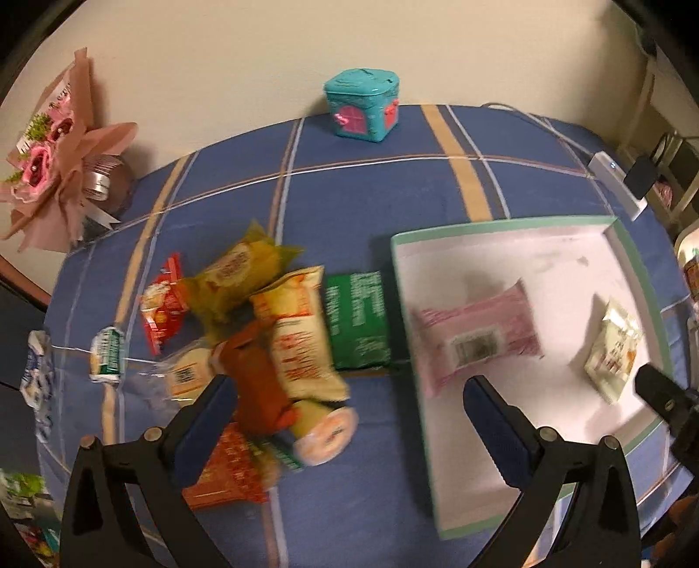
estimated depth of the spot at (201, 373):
17.8 centimetres
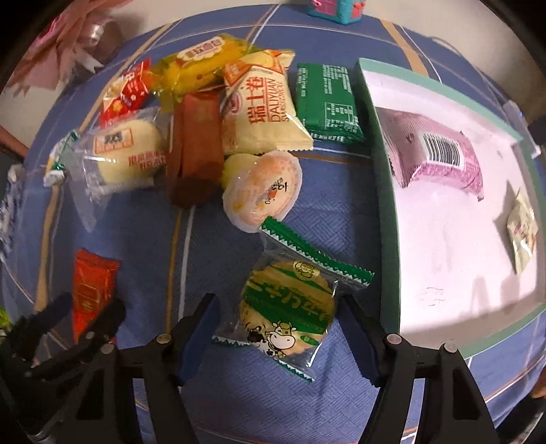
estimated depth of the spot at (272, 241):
11.2 centimetres
